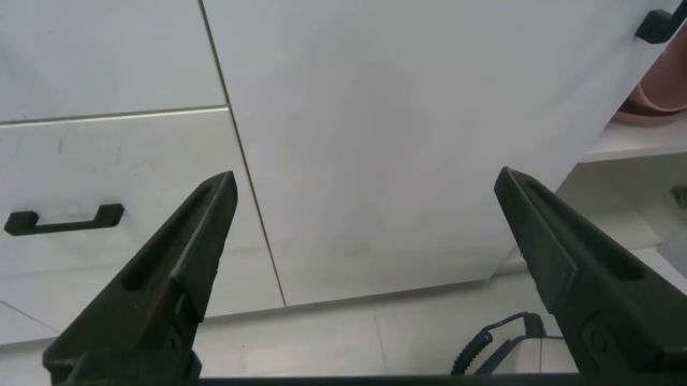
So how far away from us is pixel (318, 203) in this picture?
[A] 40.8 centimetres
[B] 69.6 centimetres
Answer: A
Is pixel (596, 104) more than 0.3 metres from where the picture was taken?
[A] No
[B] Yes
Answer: B
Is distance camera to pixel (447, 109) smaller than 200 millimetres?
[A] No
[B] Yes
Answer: A
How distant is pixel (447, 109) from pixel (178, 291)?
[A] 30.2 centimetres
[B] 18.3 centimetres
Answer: A
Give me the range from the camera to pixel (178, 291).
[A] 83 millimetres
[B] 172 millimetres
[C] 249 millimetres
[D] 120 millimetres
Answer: A
